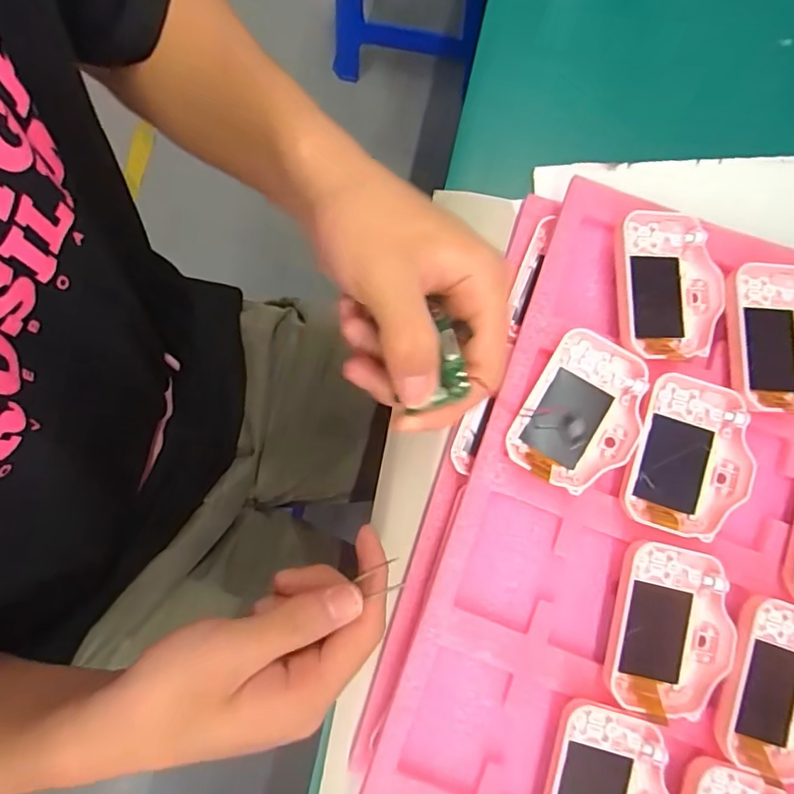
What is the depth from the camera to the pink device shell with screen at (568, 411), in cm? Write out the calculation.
Opposite edges: (626, 349), (548, 482)
True span across the view ≈ 8.5 cm
Apparent span = √((626 − 548)² + (482 − 349)²) = 154 px
Focal length ≈ 530 px
Depth = focal length × true span ÷ apparent span = 530 × 8.5 ÷ 154 = 29.3 cm
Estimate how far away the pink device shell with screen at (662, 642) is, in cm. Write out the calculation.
Opposite edges: (667, 544), (667, 721)
True span across the view ≈ 9.3 cm
Apparent span = 721 − 544 = 177 px
Depth = focal length × true span ÷ apparent span = 530 × 9.3 ÷ 177 = 27.8 cm
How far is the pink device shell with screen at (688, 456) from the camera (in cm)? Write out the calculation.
Opposite edges: (717, 385), (674, 534)
True span across the view ≈ 8.4 cm
Apparent span = √((717 − 674)² + (534 − 385)²) = 155 px
Depth = focal length × true span ÷ apparent span = 530 × 8.4 ÷ 155 = 28.7 cm
